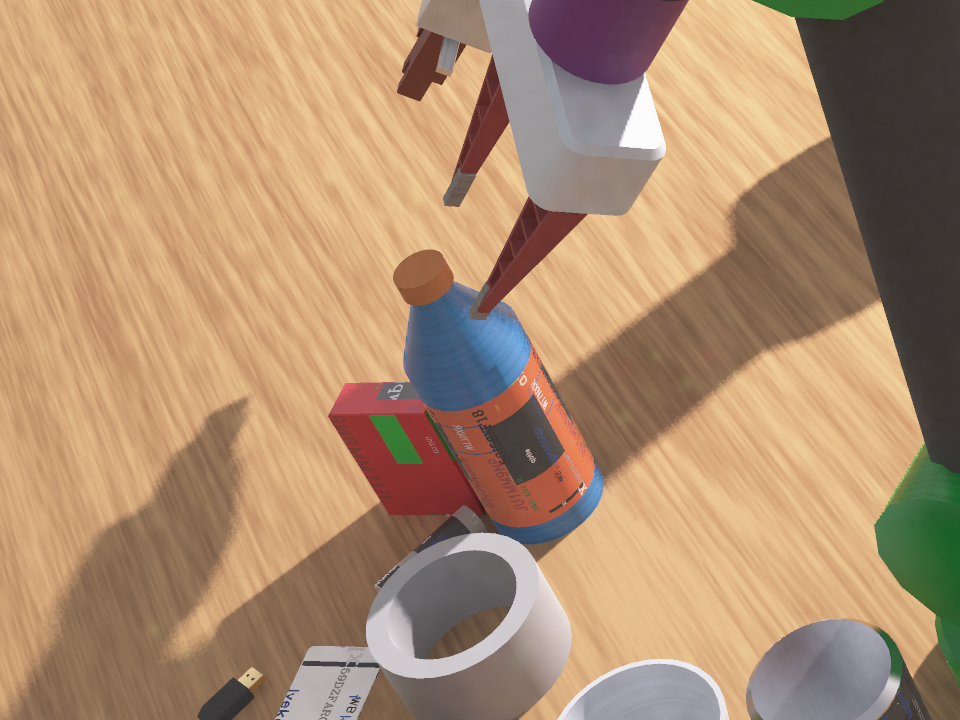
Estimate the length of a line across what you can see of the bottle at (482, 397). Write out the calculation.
Real size ≈ 6.7 cm
Edge pixels: (435, 423), (542, 365)
Apparent size = √((542 − 435)² + (423 − 365)²) = 122 px
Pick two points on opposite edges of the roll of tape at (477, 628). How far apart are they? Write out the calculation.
Real size ≈ 9.9 cm
Edge pixels: (391, 684), (547, 583)
Apparent size = √((547 − 391)² + (684 − 583)²) = 186 px
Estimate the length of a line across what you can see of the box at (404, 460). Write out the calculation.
Real size ≈ 9.3 cm
Edge pixels: (359, 383), (436, 514)
Apparent size = √((436 − 359)² + (514 − 383)²) = 152 px
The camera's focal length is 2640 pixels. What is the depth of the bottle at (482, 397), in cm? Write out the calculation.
Depth = focal length × real size ÷ apparent size = 2640 × 6.7 ÷ 122 = 145.0 cm
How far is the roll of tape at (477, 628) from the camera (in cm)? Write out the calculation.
Depth = focal length × real size ÷ apparent size = 2640 × 9.9 ÷ 186 = 140.5 cm
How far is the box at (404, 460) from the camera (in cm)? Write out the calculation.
Depth = focal length × real size ÷ apparent size = 2640 × 9.3 ÷ 152 = 161.5 cm
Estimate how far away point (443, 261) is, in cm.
140.8
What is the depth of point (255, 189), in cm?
188.6
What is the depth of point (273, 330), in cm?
175.4
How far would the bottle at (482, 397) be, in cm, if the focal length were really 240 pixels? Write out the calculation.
Depth = focal length × real size ÷ apparent size = 240 × 6.7 ÷ 122 = 13.2 cm
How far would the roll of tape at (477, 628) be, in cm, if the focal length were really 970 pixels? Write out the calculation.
Depth = focal length × real size ÷ apparent size = 970 × 9.9 ÷ 186 = 51.6 cm
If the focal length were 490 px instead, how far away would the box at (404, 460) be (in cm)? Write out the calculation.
Depth = focal length × real size ÷ apparent size = 490 × 9.3 ÷ 152 = 30.0 cm
